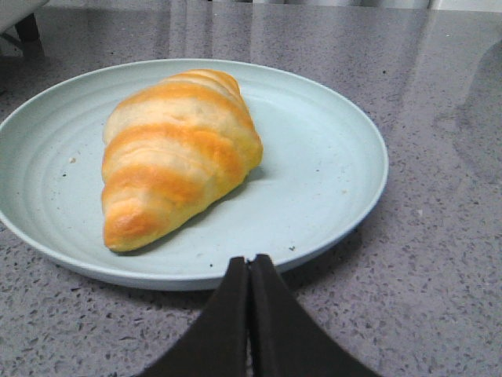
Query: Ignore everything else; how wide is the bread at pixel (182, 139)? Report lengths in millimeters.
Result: 86 mm
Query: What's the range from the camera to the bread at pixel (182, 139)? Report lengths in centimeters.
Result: 18.7 cm
